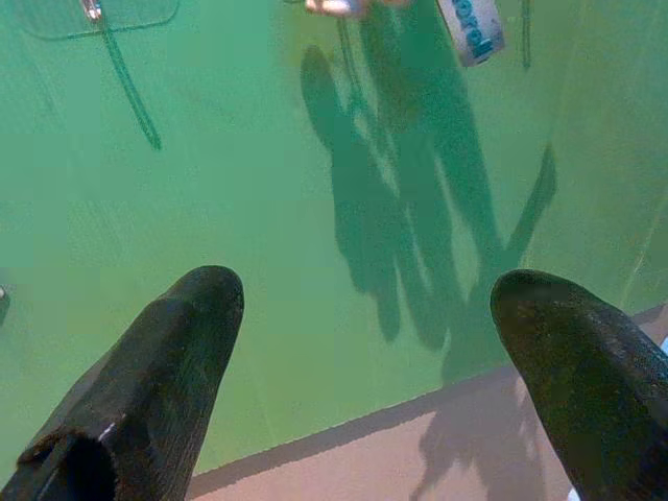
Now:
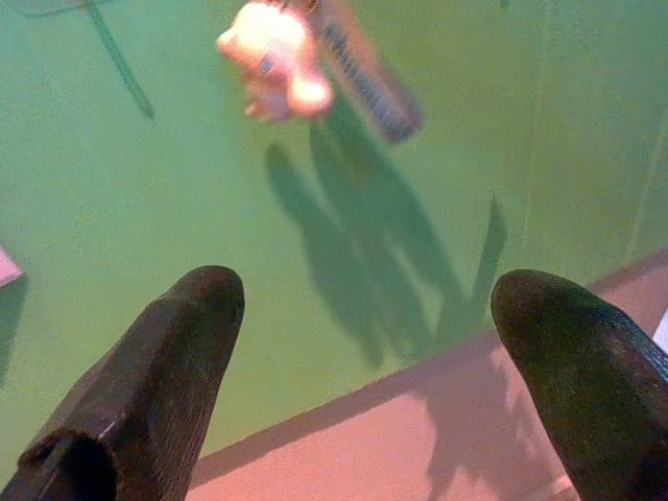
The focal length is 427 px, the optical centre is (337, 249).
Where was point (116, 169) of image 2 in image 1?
[115, 195]
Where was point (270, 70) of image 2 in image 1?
moved
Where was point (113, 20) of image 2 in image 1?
[129, 49]
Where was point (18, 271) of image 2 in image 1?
[1, 292]
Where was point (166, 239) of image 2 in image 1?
[159, 266]
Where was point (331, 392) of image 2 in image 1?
[309, 421]
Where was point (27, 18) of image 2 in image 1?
[39, 41]
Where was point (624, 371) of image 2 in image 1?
on the gripper
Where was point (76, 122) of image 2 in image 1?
[79, 146]
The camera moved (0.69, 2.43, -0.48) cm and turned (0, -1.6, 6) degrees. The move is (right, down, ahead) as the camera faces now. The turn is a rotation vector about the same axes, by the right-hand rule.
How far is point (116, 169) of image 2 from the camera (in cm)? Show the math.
Same point in image 1: (115, 195)
Lens distortion: small
Corrected for the turn = (115, 195) rotated by (0, 1.6, -6) degrees = (126, 218)
Shift in y = 218 - 169 = 49 px
Pixels from centre = 218 - 249 = -31 px
Depth = (focal length × move down - pixels from centre × move ahead) / shift = (427 × 2.43 - (-31) × (-0.48)) / 49 = (1037.61 - 14.88) / 49 = 1022.73 / 49 = 20.9 cm
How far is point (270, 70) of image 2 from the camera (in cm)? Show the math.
Same point in image 1: it moved, so can't triangulate
Estimated depth ≈ 14.7 cm
